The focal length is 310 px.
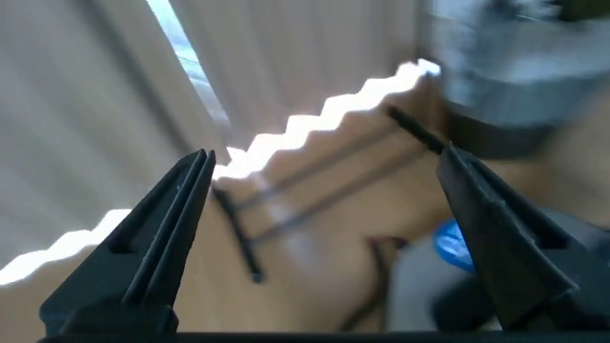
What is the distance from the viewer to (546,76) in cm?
73.8

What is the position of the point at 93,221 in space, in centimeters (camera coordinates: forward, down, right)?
(112.2, 18.4, -74.6)

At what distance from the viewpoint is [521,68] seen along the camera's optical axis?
730mm

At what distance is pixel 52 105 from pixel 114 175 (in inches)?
11.55

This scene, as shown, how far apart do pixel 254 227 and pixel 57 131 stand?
0.627 m

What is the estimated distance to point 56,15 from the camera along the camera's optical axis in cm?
70.9

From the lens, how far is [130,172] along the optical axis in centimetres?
106.9

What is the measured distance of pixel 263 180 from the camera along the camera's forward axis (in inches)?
44.85

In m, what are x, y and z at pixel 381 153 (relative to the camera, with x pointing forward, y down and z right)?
(1.091, -0.059, 0.280)

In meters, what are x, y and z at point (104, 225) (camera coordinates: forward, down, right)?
(1.156, 0.204, -0.729)

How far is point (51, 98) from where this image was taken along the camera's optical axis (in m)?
0.815

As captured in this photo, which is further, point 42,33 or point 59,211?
point 59,211

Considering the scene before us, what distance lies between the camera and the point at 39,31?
2.400 ft

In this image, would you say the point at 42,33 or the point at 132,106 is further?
the point at 132,106

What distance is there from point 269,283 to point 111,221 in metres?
0.678

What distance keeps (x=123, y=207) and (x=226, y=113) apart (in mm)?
528

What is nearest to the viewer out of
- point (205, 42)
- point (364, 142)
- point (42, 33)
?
point (42, 33)

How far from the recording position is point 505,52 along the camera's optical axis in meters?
0.712

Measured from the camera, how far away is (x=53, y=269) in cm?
109.0

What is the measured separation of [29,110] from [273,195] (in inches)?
28.22

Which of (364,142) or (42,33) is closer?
(42,33)

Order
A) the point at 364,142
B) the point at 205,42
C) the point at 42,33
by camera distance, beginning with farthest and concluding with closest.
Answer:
the point at 364,142 → the point at 205,42 → the point at 42,33

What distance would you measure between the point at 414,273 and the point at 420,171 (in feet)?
1.385
